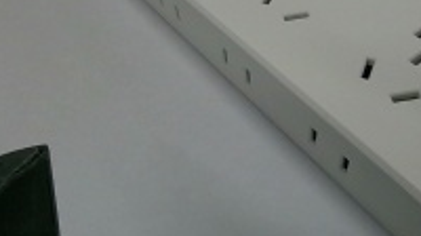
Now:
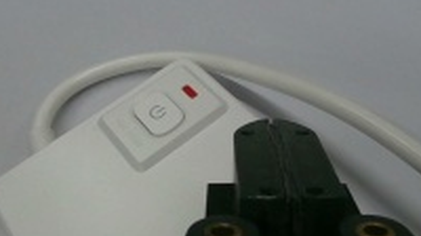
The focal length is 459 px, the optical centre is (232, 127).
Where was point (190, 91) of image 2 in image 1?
out of view
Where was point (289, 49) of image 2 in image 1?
out of view
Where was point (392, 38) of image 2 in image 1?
out of view
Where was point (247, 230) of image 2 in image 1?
on the gripper
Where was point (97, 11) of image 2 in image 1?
out of view
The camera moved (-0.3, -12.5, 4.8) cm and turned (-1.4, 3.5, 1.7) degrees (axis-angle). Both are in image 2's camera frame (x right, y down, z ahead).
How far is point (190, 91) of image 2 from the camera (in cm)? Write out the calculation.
Same point in image 1: out of view, so can't triangulate
Depth: about 16.5 cm
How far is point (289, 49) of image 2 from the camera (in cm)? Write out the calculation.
Same point in image 1: out of view, so can't triangulate
Depth: about 20.9 cm
